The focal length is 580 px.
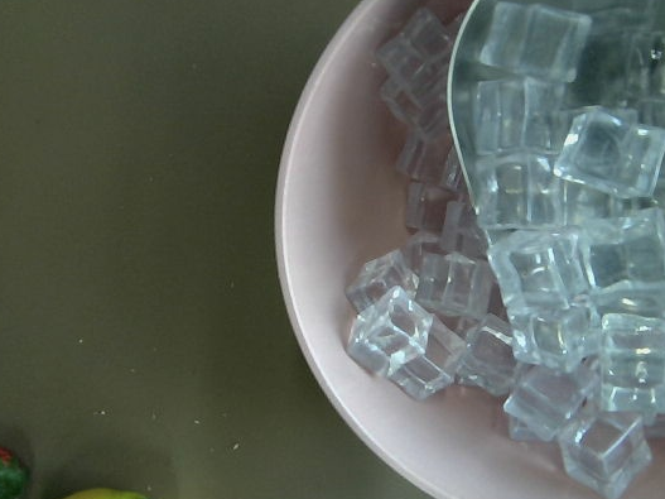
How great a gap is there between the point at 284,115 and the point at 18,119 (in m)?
0.141

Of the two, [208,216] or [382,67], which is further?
[208,216]

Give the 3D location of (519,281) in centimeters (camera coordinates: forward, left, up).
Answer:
(19.2, -6.2, -1.0)

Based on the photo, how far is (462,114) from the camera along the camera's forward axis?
186mm

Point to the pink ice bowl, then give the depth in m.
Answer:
(313, 308), 0.203 m

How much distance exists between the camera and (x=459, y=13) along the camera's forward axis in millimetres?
210

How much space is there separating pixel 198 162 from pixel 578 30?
18.6 cm

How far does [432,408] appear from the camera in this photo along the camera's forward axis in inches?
9.13

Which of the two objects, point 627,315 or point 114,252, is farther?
point 114,252

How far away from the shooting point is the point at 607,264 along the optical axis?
182mm

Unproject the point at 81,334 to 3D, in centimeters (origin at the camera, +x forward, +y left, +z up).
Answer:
(31.3, 13.3, -4.5)

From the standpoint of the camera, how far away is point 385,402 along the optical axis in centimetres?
21.7

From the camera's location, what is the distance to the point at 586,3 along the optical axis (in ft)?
0.579

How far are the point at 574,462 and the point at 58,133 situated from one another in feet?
0.925

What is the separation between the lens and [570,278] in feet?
0.611

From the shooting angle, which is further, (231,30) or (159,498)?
(159,498)

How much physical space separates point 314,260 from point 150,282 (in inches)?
5.05

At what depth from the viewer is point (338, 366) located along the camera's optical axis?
0.672 feet
